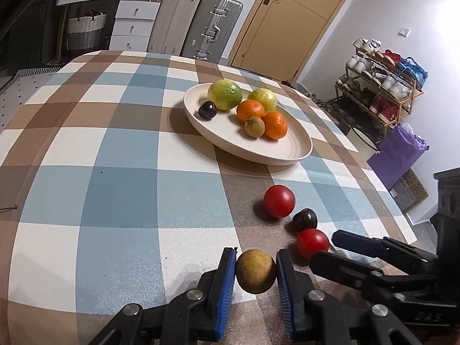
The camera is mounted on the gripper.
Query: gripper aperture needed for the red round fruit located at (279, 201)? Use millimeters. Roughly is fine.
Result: 35 mm, roughly.
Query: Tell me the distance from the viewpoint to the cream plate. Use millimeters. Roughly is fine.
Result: Roughly 325 mm.
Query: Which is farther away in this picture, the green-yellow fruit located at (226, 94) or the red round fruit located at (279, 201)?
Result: The green-yellow fruit is further.
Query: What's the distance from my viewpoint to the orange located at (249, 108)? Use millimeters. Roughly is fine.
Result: It's 323 mm away.
